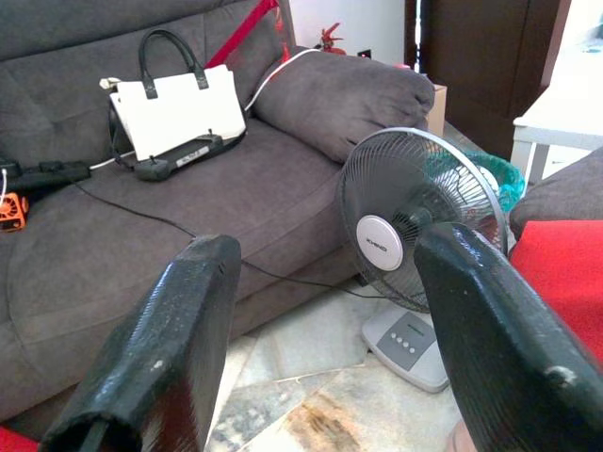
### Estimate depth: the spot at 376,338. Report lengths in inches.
34.5 in.

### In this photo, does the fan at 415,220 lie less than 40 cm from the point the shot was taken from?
No.

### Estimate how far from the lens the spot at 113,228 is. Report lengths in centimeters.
71.6 cm.

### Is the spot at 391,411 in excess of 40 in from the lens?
No.

